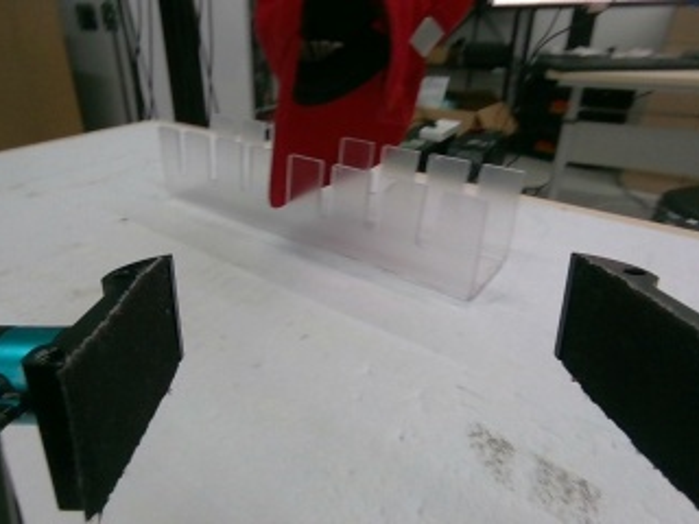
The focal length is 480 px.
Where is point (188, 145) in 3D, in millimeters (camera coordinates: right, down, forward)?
(-136, -99, 393)

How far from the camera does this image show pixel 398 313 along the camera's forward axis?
28.2 cm

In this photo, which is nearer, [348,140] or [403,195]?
[403,195]

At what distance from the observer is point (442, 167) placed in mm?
328

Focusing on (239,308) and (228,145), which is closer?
(239,308)

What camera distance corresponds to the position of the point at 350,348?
25.3 centimetres

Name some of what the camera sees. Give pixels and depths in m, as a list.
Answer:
- rack (422, 219): 0.290 m

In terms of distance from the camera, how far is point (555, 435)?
0.680 ft

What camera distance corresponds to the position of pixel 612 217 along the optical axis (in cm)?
41.7

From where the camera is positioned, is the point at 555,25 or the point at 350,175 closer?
the point at 350,175

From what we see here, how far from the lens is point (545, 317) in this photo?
0.283m

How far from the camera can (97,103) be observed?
227.8cm

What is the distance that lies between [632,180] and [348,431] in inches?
99.93

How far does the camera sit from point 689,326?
7.4 centimetres

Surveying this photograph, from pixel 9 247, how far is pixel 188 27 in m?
1.317

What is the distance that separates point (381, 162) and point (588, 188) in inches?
92.40

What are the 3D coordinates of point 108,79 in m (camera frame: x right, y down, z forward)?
(-1.146, -0.866, 2.170)

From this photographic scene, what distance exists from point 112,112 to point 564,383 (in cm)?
250.2
